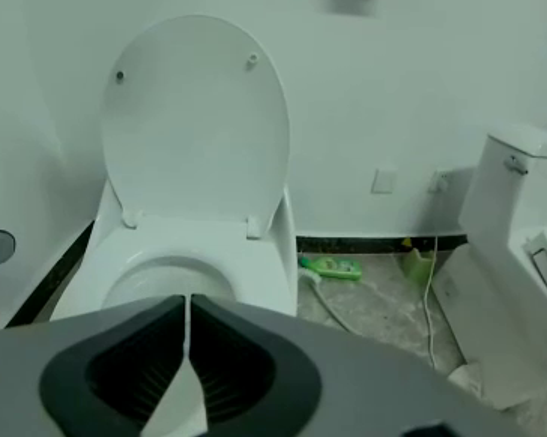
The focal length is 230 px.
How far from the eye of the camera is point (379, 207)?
904 mm

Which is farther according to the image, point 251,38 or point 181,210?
point 181,210

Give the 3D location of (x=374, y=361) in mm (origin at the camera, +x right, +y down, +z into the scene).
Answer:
(33, 43, 66)

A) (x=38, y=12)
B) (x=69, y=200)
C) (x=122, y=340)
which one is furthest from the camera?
(x=69, y=200)

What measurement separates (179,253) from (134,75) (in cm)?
34.7

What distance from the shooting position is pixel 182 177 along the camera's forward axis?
40.4cm

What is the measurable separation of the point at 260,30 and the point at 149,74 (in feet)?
1.23

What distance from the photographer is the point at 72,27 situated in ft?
1.22

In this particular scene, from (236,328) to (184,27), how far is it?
433 millimetres

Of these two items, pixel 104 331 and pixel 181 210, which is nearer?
pixel 104 331

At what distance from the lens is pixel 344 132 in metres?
0.71

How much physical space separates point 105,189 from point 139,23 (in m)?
0.52

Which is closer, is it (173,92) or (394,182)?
(173,92)

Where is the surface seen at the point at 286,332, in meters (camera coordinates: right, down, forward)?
(0.006, 0.040, 0.079)

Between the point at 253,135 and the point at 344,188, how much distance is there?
1.790ft

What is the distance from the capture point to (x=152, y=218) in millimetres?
424

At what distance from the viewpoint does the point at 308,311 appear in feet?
2.65

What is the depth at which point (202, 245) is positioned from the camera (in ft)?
1.31

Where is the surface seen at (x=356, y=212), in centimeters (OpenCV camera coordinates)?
(32.2, -1.9, 90.9)

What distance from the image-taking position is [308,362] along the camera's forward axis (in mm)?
64

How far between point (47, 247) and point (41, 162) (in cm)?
35.1

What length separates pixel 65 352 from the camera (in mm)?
42

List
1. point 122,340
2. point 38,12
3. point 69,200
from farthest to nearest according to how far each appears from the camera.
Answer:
point 69,200, point 38,12, point 122,340
